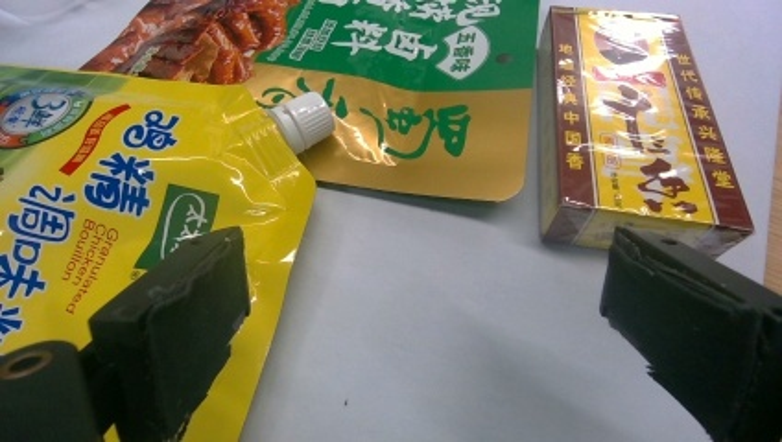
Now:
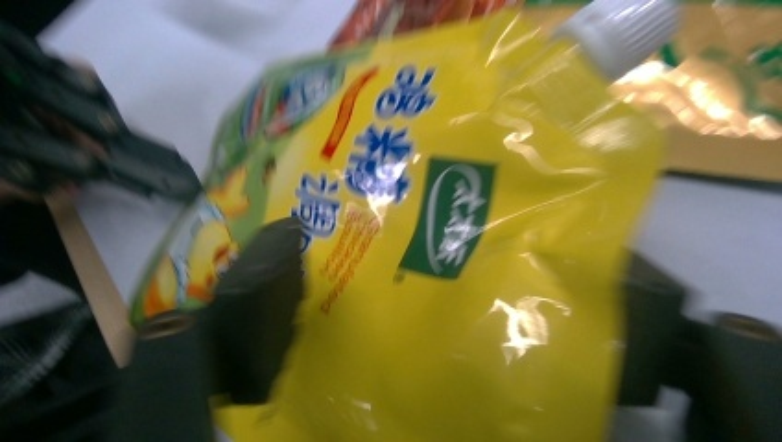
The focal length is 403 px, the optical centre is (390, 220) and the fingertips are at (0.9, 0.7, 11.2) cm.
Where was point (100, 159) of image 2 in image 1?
out of view
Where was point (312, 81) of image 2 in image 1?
[49, 99]
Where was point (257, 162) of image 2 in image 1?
out of view
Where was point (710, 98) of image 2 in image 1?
[363, 138]
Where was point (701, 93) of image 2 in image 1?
[358, 134]
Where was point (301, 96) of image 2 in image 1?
[32, 109]
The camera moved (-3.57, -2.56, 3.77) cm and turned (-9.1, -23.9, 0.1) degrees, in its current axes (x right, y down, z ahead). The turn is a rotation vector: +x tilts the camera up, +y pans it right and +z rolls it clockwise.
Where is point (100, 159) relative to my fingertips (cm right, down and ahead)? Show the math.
Match in image 1: out of view, so can't triangulate
Estimated depth ~ 17.6 cm
Right of the camera = (x - centre x) * depth / focal length = (100 - 390) * 17.6 / 403 = -12.7 cm
Down from the camera = (y - centre y) * depth / focal length = (159 - 220) * 17.6 / 403 = -2.7 cm
From the fingertips = (right, down, depth) - fingertips = (-12.7, -2.7, 17.6) - (0.9, 0.7, 11.2) = (-13.6, -3.4, 6.4) cm
Would closing now pinch that exact spot? no
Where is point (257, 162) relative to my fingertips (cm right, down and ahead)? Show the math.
Match in image 1: out of view, so can't triangulate
Estimated depth ~ 15.2 cm
Right of the camera = (x - centre x) * depth / focal length = (257 - 390) * 15.2 / 403 = -5.0 cm
Down from the camera = (y - centre y) * depth / focal length = (162 - 220) * 15.2 / 403 = -2.2 cm
From the fingertips = (right, down, depth) - fingertips = (-5.0, -2.2, 15.2) - (0.9, 0.7, 11.2) = (-5.9, -2.9, 4.0) cm
Would closing now pinch that exact spot? no
